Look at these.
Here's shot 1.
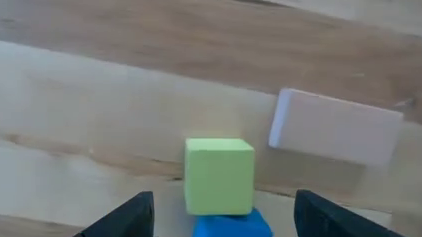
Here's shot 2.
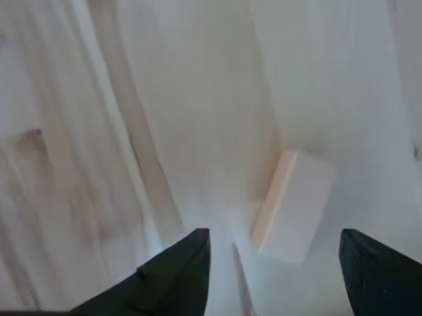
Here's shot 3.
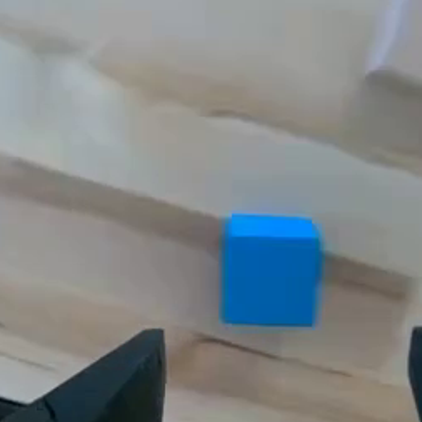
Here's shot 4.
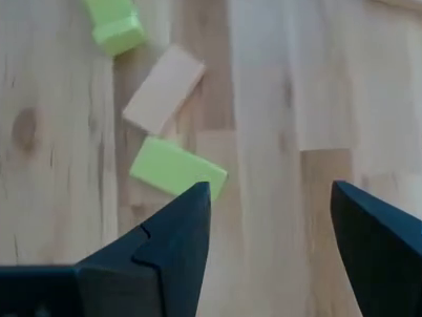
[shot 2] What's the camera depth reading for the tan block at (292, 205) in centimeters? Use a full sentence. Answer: From where the picture was taken, the tan block at (292, 205) is about 22 cm away.
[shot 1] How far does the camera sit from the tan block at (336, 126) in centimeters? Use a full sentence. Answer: From the lens, the tan block at (336, 126) is about 16 cm away.
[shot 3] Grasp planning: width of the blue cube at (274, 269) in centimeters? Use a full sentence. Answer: From the image, the width of the blue cube at (274, 269) is estimated at 3 cm.
